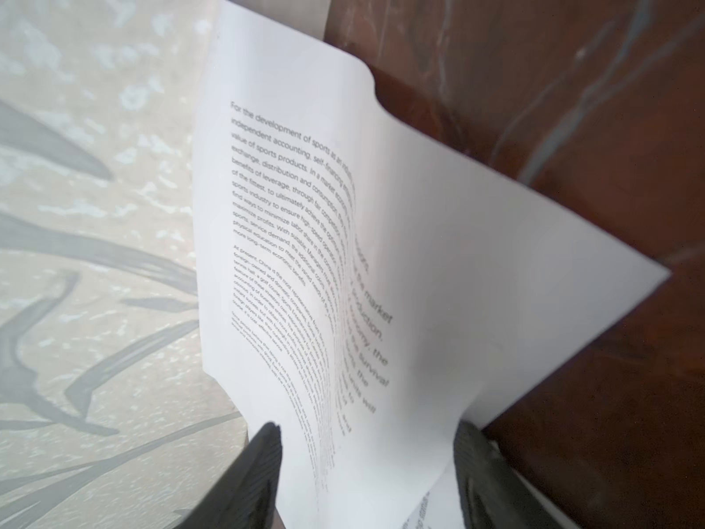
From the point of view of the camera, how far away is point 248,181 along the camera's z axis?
161mm

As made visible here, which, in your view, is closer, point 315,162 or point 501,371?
point 501,371

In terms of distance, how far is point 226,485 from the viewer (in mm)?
69

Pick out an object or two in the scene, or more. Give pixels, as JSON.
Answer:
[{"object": "buckled top sheet", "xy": [365, 229]}]

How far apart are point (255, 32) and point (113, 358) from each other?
25.1cm

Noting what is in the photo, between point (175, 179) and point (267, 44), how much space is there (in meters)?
0.093

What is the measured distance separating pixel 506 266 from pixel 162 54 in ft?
0.552

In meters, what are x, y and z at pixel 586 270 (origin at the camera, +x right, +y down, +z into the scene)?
(0.050, 0.001, 0.062)

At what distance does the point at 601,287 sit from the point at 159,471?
1.778 feet

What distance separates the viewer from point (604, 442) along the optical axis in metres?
0.063

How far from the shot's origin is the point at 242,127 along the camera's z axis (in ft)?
0.496

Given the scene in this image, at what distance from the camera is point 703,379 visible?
0.162 feet

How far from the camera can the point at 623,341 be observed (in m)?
0.058

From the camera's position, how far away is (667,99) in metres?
0.050

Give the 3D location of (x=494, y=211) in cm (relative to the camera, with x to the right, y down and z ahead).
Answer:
(3.8, -1.3, 7.7)

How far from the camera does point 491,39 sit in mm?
73

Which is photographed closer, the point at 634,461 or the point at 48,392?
the point at 634,461

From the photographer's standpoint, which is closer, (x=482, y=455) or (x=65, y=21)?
(x=482, y=455)
